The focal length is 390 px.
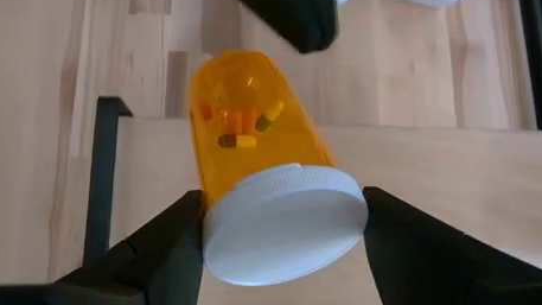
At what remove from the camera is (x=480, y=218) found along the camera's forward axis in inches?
9.81

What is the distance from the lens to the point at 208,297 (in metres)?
0.217

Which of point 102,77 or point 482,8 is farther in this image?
point 482,8

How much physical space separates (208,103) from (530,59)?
1.530ft

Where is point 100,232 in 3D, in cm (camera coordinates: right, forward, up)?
(-8.4, 18.4, -3.9)

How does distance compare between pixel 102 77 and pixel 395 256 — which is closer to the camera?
pixel 395 256

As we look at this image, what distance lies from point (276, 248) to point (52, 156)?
33.0 centimetres

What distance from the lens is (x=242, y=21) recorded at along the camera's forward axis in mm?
407

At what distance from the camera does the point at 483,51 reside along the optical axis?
0.446m

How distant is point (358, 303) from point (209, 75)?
0.168m

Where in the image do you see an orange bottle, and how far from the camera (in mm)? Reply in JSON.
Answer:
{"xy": [260, 151], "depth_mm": 103}

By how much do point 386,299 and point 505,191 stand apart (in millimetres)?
206

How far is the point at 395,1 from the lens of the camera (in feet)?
1.441

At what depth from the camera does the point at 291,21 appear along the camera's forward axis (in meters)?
0.100

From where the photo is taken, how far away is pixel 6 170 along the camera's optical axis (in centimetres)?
34.6

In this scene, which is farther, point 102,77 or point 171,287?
point 102,77

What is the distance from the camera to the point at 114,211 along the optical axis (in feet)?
0.712

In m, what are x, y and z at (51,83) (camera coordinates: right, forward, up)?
(-0.218, 0.366, 0.068)
